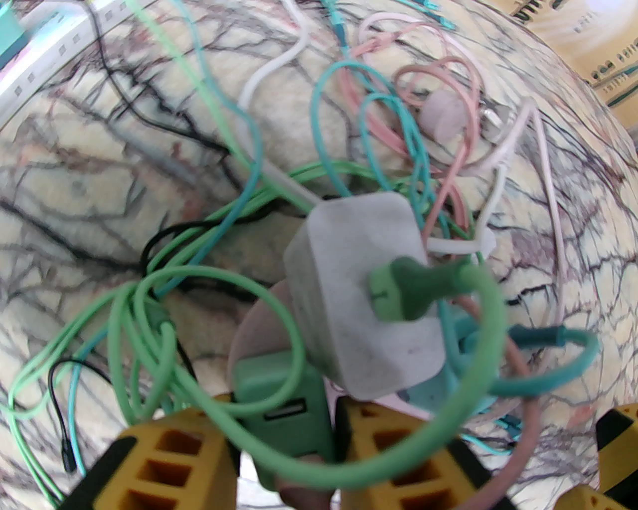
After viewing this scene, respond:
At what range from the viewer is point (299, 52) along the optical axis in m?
0.20

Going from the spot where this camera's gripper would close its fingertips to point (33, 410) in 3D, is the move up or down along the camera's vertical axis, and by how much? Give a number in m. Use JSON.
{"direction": "down", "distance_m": 0.050}

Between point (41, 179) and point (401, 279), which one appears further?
point (41, 179)

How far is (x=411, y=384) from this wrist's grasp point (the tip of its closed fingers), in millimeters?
41

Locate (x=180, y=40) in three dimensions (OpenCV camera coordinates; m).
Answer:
(-0.075, -0.141, 0.185)

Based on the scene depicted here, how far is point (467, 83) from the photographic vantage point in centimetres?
22.1

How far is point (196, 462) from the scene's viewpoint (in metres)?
0.06

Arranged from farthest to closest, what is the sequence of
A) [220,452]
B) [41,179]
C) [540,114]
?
1. [540,114]
2. [41,179]
3. [220,452]

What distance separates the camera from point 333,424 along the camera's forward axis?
0.09m

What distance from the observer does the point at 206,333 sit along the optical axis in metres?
0.15

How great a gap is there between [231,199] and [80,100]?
127mm

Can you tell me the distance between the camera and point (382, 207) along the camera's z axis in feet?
0.28

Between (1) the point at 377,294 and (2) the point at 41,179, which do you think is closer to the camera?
(1) the point at 377,294

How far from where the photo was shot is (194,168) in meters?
0.17

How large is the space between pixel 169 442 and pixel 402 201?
3.46 inches

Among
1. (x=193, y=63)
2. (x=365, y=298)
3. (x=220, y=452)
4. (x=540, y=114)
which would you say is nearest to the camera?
(x=220, y=452)

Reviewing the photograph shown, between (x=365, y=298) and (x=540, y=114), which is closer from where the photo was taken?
(x=365, y=298)

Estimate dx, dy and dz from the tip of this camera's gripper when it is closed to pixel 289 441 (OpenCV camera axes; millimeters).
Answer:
(5, 3, -20)

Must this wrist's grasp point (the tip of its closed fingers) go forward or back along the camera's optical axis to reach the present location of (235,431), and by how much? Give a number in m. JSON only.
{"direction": "back", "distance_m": 0.033}

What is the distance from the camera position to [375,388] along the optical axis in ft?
0.26

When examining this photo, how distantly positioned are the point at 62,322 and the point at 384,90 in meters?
0.24

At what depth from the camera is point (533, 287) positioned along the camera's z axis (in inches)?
7.63

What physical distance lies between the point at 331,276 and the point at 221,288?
0.09 meters

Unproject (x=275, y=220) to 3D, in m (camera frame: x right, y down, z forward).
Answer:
(-0.008, -0.013, 0.171)

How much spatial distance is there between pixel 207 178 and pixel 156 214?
0.108ft

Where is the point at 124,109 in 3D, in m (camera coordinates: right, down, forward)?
(-0.100, -0.082, 0.169)
